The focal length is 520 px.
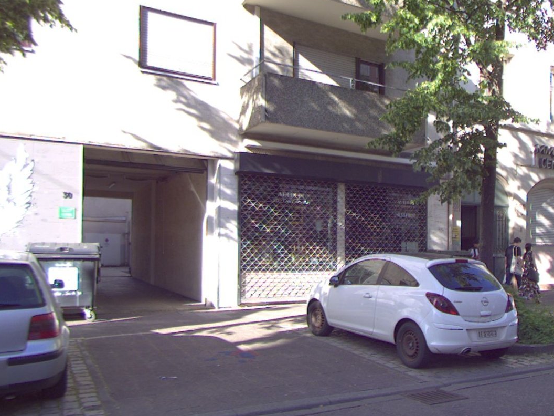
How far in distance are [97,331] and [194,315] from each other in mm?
2129

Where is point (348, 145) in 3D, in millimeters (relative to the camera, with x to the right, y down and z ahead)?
(1948, -1617, 14063)

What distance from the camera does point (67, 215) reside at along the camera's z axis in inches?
436

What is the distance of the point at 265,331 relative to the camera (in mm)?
8809

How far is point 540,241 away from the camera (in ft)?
57.5

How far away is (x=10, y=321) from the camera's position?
467 cm

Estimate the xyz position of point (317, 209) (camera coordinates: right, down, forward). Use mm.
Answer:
(1060, 45, 13376)

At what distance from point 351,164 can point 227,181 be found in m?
3.31

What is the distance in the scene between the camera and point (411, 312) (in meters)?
6.52

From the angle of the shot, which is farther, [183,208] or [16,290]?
[183,208]

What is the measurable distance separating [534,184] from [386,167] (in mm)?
7266

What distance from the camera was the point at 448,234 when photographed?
15.3 m

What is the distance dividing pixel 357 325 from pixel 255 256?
5.40 metres

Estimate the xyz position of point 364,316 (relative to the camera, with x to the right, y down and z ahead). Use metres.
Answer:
(1.29, 1.54, 7.48)

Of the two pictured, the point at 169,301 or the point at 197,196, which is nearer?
the point at 169,301

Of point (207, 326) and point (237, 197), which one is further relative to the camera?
point (237, 197)

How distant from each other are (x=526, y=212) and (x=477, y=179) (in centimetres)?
891

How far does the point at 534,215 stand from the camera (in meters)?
17.8

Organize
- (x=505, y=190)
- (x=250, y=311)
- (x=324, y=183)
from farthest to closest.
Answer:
(x=505, y=190) > (x=324, y=183) > (x=250, y=311)

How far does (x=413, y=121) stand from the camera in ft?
27.1

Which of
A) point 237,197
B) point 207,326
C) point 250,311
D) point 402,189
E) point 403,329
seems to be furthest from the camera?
point 402,189

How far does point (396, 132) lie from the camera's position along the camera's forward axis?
8.97m

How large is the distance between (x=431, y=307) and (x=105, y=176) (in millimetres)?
15191
